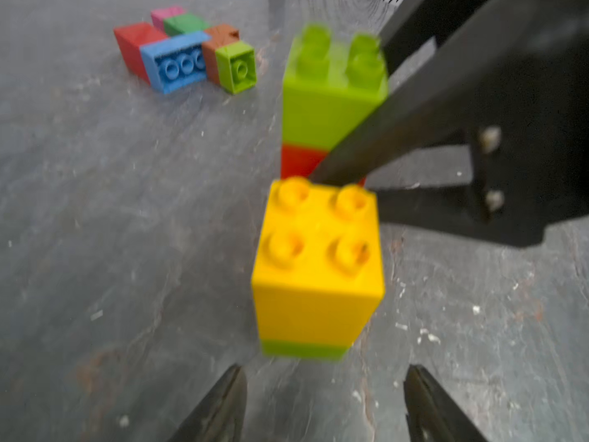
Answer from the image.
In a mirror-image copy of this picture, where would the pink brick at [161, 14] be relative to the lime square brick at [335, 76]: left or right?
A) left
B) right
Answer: B
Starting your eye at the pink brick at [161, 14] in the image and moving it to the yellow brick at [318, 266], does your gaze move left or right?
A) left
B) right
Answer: B
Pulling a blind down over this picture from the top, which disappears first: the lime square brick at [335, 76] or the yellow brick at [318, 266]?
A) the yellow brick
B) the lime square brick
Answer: B
